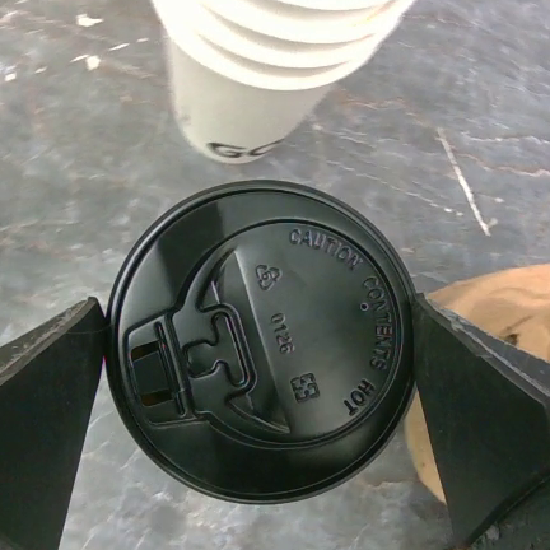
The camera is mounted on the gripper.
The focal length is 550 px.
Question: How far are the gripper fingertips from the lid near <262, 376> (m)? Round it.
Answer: 0.02 m

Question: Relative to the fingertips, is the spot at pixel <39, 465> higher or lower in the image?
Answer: lower

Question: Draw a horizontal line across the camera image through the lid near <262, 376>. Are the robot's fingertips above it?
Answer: yes

